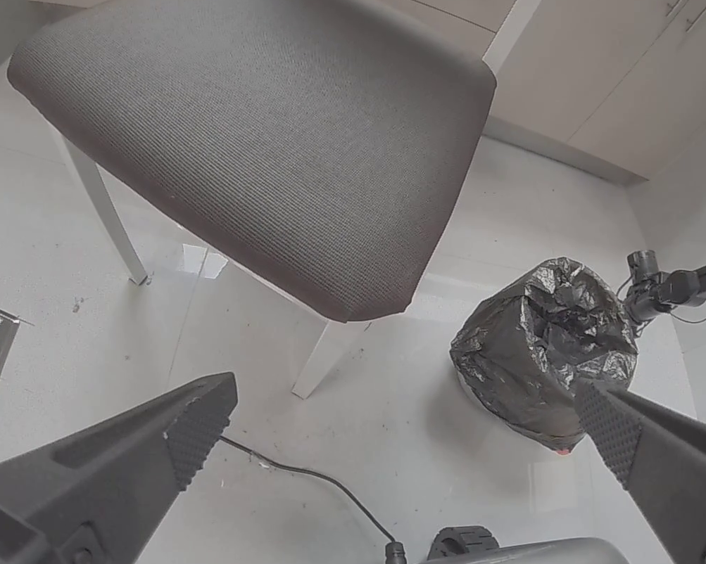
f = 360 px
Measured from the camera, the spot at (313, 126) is 23.2 cm away.
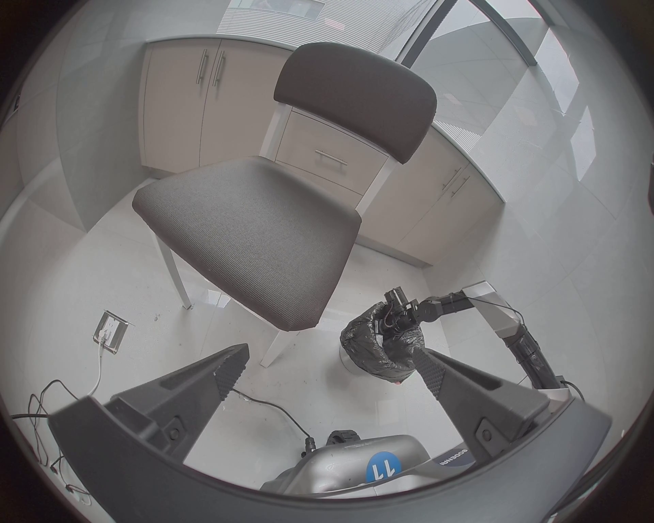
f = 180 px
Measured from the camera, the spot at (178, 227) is 18.7 cm away.
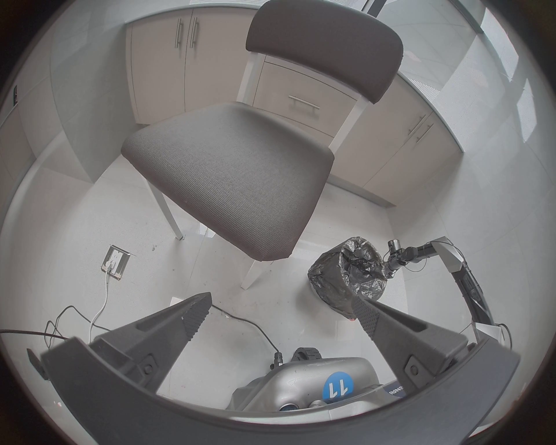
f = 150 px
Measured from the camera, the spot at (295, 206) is 21.7 cm away.
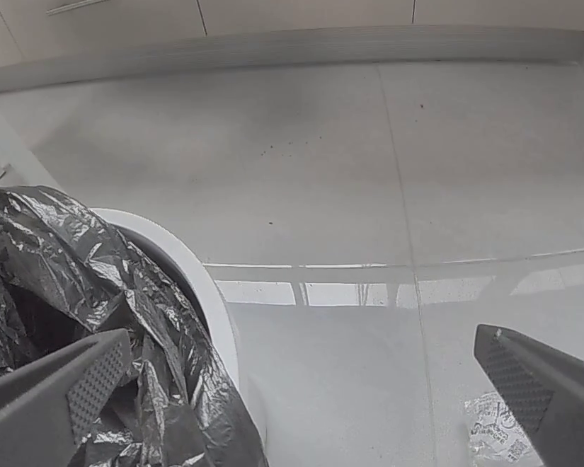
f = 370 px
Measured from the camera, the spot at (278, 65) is 71.8 cm away.
